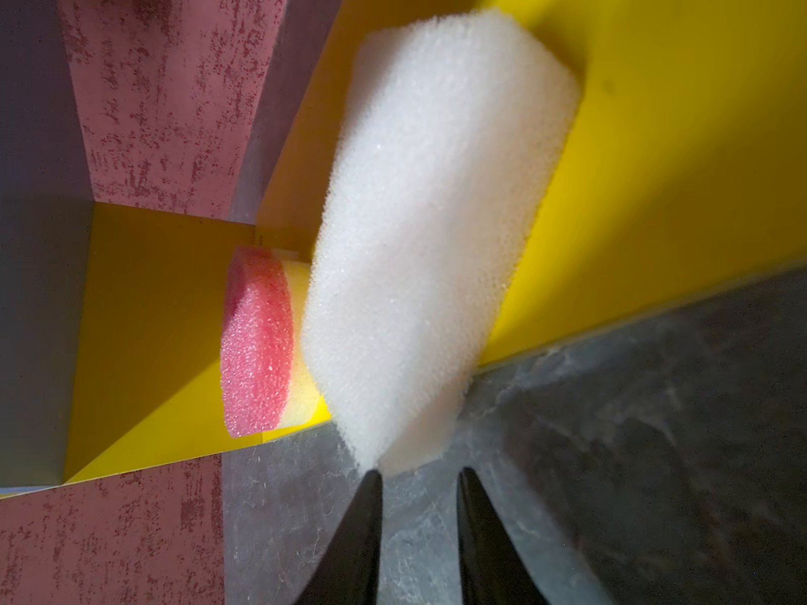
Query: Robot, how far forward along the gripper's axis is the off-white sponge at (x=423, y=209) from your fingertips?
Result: About 2.6 cm
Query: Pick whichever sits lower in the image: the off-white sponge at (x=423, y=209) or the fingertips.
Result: The fingertips
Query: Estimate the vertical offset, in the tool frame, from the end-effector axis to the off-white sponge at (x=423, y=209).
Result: 6.6 cm up
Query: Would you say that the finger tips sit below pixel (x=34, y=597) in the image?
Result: No
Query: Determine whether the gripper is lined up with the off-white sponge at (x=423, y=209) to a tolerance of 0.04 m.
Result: No
